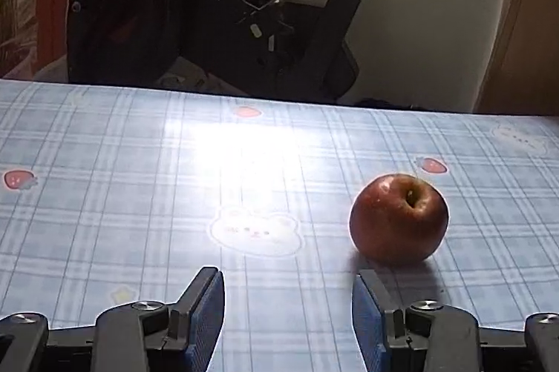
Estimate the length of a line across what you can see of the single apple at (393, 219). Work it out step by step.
Real size ≈ 6.4 cm
Opposite edges: (354, 200), (440, 243)
Apparent size = √((440 - 354)² + (243 - 200)²) = 96 px
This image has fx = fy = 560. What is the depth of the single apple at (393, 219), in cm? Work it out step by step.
Depth = focal length · real size / apparent size = 560 · 6.4 / 96 = 37.3 cm
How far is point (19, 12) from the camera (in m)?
0.991
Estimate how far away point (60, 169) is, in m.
0.418
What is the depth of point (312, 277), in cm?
36.4
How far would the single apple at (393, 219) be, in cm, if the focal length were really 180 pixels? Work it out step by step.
Depth = focal length · real size / apparent size = 180 · 6.4 / 96 = 12.0 cm
